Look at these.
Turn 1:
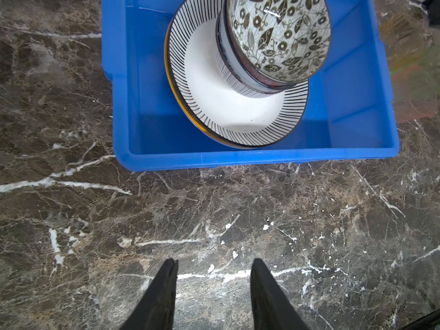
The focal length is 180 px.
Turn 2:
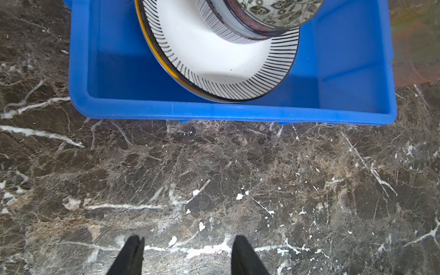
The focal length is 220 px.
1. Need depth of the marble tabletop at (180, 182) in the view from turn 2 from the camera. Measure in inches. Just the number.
10.7
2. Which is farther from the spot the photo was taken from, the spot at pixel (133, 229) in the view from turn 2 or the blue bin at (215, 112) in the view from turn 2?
spot at pixel (133, 229) in the view from turn 2
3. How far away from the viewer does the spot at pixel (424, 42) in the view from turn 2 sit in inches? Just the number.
15.3
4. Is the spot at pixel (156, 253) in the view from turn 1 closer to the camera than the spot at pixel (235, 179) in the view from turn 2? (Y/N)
Y
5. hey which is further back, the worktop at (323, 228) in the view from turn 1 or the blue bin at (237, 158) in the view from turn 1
worktop
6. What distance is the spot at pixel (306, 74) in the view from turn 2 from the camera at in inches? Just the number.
14.7
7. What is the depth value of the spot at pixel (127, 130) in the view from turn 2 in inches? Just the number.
9.6
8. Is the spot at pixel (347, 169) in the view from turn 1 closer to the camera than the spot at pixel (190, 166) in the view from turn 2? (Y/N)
N
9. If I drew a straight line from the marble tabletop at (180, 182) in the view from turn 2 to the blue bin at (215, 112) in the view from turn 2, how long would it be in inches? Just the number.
4.7
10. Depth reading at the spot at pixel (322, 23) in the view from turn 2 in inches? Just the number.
14.8
